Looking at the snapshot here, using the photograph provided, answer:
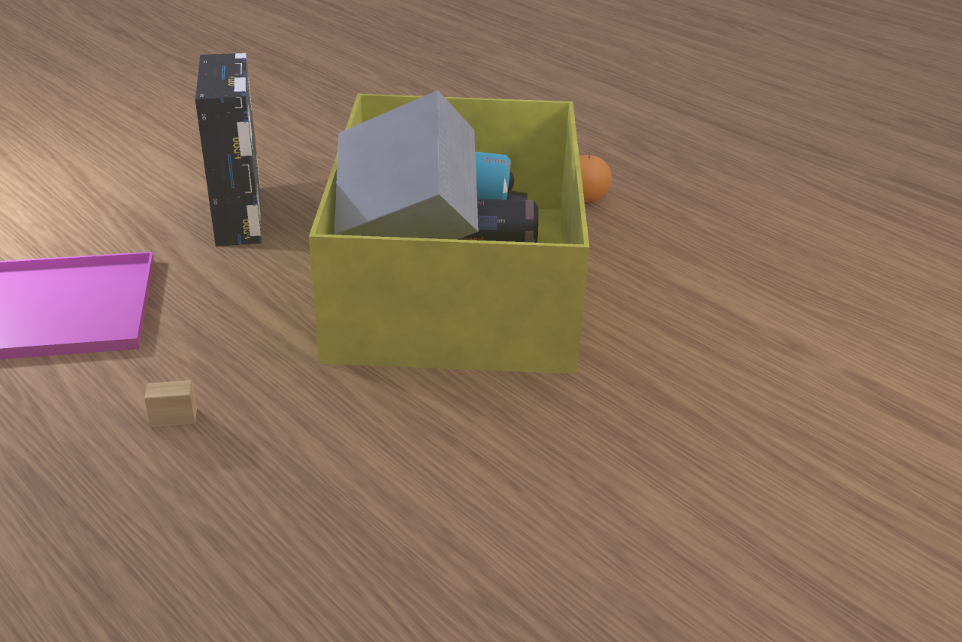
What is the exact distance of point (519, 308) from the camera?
1.131m

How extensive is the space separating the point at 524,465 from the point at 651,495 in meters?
0.132

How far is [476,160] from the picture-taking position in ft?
4.185

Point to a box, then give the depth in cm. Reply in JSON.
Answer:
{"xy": [229, 148], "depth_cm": 131.8}

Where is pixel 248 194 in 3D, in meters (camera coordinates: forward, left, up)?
(1.359, 0.311, 0.169)

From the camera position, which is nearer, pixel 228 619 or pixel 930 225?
pixel 228 619

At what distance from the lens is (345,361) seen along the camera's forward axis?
1.180m

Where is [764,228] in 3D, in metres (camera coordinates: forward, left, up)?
(1.480, -0.413, 0.135)

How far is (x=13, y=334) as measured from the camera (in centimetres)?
120.8

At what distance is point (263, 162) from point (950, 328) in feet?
3.374

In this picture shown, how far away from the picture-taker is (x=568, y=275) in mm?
1104

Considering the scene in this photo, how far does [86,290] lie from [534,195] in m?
0.631

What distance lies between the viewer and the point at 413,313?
113.8 cm

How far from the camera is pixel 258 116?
1.758 meters

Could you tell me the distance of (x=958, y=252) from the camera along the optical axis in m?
1.438

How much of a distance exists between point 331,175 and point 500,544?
1.631 ft

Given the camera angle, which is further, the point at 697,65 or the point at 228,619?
the point at 697,65

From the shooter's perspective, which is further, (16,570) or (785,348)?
(785,348)
